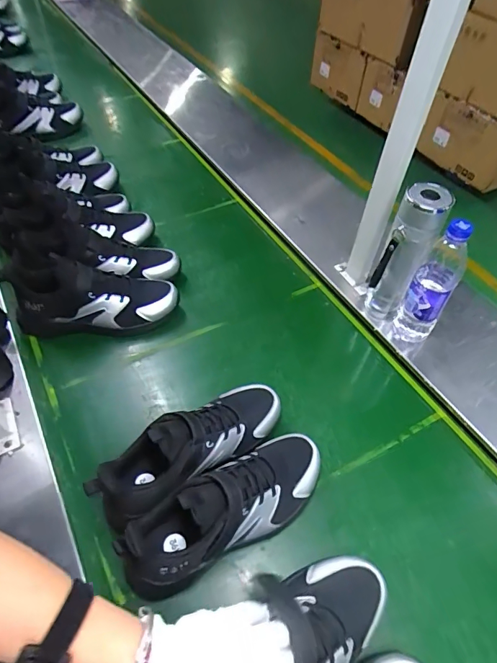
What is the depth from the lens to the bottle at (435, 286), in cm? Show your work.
Opposite edges: (469, 221), (399, 346)
Actual size across the line of sight: about 23.3 cm
Size in the image = sqrt((469 - 399)^2 + (346 - 221)^2) = 143 px
Focal length: about 420 px
Distance = focal length * actual size / size in the image = 420 * 23.3 / 143 = 68.4 cm
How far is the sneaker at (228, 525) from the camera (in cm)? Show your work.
Opposite edges: (124, 574), (319, 454)
Actual size across the line of sight: about 29.2 cm
Size in the image = sqrt((319 - 124)^2 + (574 - 454)^2) = 229 px
Distance = focal length * actual size / size in the image = 420 * 29.2 / 229 = 53.6 cm
